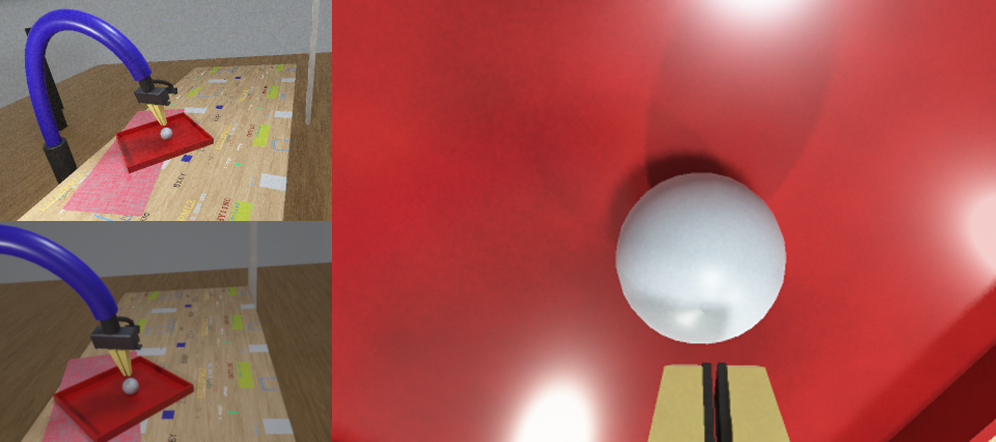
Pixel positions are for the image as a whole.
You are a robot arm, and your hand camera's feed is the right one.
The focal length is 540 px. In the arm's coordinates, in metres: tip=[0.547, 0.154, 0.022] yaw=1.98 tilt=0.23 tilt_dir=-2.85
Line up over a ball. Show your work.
Ball: at (700, 258)
Going straight down, the gripper lands at: (706, 320)
Gap right in the image ≈ -0.002 m
Gap up in the image ≈ 0.014 m
Image right, in the arm's axes = (cos(yaw), sin(yaw)) = (cos(1.98), sin(1.98)) = (-0.398, 0.917)
Image up, in the arm's axes = (-sin(yaw), cos(yaw)) = (-0.917, -0.398)
Move = gap right × image right + gap up × image up = -0.002 × (-0.398, 0.917) + 0.014 × (-0.917, -0.398) = (-0.012, -0.007) m
Goal = tip + move = (0.547, 0.154) + (-0.012, -0.007) = (0.535, 0.147) m
Length of the move = √((-0.012)² + (-0.007)²) = 0.014 m
Lined up before the move (within 0.02 m)? 0.014 < 0.02, so yes
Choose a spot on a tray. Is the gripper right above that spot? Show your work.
Tray: at (639, 85)
Going straight down, the gripper lands at: (706, 320)
Gap right in the image ≈ -0.017 m
Gap up in the image ≈ 0.042 m
Image right, in the arm's axes = (cos(yaw), sin(yaw)) = (cos(1.98), sin(1.98)) = (-0.398, 0.917)
Image up, in the arm's axes = (-sin(yaw), cos(yaw)) = (-0.917, -0.398)
Move = gap right × image right + gap up × image up = -0.017 × (-0.398, 0.917) + 0.042 × (-0.917, -0.398) = (-0.032, -0.032) m
Goal = tip + move = (0.547, 0.154) + (-0.032, -0.032) = (0.515, 0.122) m
Length of the move = √((-0.032)² + (-0.032)²) = 0.045 m
Lined up (within 0.02 m)? 0.045 ≥ 0.02, so no
